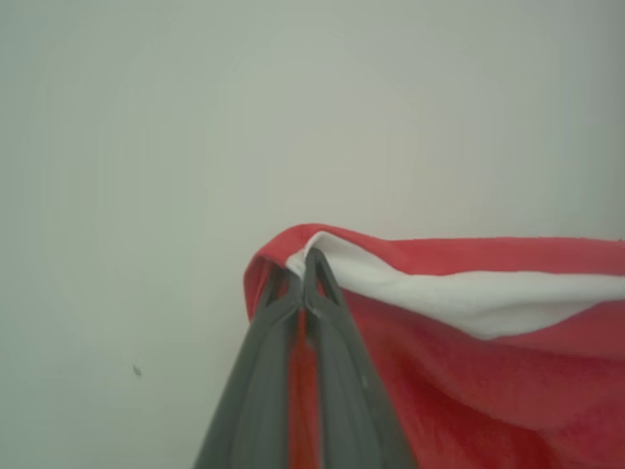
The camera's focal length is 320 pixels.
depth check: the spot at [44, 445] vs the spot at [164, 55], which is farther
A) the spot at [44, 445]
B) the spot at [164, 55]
B

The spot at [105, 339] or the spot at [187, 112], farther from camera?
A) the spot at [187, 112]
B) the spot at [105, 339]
A

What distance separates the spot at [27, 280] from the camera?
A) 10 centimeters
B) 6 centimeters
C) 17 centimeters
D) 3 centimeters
C

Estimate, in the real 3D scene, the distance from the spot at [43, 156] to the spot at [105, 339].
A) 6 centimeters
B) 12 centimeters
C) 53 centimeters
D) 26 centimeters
B

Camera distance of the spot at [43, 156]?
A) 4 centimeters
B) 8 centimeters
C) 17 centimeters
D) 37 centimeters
C

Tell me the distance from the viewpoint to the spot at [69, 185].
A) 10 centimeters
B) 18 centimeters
B

